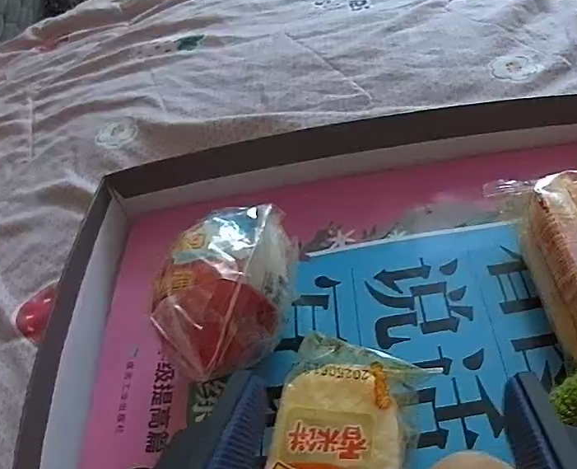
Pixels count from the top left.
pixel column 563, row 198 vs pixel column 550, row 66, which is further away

pixel column 550, row 66

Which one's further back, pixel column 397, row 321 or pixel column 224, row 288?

pixel column 397, row 321

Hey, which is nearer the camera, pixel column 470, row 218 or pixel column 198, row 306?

pixel column 198, row 306

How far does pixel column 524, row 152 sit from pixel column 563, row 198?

7.2 centimetres

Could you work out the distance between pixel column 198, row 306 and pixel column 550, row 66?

26.9 centimetres

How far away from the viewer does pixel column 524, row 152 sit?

24.3 centimetres

